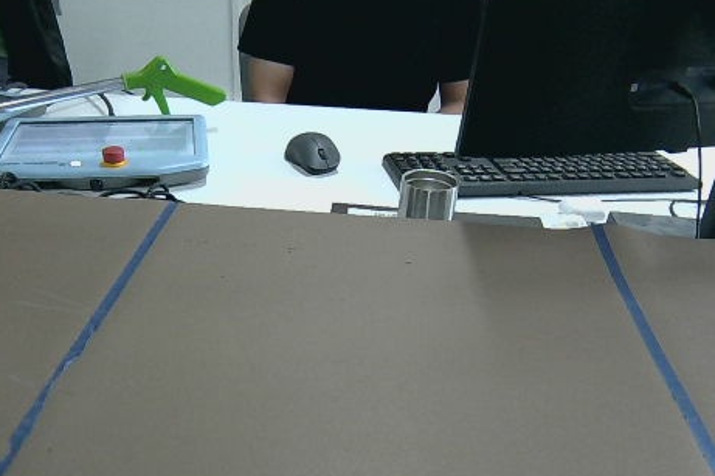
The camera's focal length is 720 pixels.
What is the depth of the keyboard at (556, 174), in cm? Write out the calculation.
Physical span ~ 43.7 cm
Edge pixels: (390, 174), (690, 174)
Span in pixels = 690 - 390 = 300 px
Distance from the camera = focal length * physical span / span in pixels = 720 * 43.7 / 300 = 104.9 cm
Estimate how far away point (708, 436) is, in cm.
43.0
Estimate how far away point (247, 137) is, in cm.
115.3
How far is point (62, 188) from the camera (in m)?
0.944
